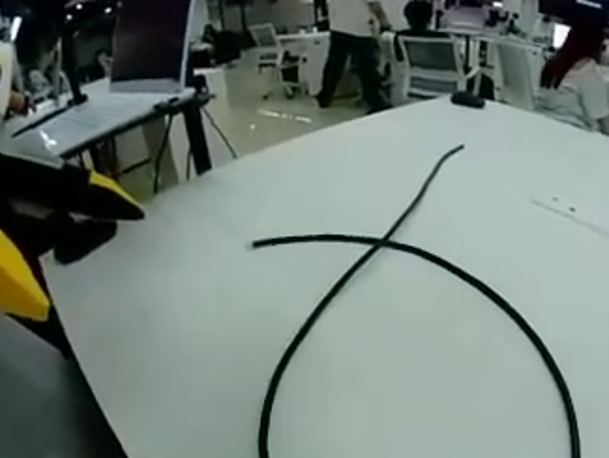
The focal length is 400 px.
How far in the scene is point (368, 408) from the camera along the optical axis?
0.26 m

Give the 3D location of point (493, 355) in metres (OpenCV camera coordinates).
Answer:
(0.155, 0.099, 0.286)

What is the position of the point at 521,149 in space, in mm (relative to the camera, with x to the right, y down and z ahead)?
(431, -179, 709)

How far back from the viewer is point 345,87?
13.533ft

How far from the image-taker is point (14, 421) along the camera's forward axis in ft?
0.64

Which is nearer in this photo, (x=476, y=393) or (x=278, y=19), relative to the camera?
(x=476, y=393)

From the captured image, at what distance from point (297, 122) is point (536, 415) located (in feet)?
11.58

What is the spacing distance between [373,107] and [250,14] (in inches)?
119.49

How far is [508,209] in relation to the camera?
0.49 metres

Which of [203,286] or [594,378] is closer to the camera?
[594,378]

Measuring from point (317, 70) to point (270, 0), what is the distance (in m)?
2.15

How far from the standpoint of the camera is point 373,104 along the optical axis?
3.59 m

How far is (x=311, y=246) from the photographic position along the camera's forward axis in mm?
445

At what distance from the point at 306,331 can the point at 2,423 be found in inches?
10.03

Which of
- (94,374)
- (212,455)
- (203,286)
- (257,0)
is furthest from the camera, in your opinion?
(257,0)

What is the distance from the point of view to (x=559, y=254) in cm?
40.0

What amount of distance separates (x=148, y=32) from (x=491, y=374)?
0.71 meters

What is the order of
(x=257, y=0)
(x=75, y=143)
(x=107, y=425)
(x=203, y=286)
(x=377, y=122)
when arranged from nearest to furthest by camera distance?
(x=107, y=425)
(x=203, y=286)
(x=75, y=143)
(x=377, y=122)
(x=257, y=0)

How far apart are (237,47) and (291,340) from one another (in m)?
5.74

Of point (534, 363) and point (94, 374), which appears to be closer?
point (534, 363)

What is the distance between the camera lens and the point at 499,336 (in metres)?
0.30

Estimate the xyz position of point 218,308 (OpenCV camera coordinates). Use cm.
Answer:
(-8.3, 7.4, 36.8)

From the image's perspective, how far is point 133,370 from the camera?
0.31 m
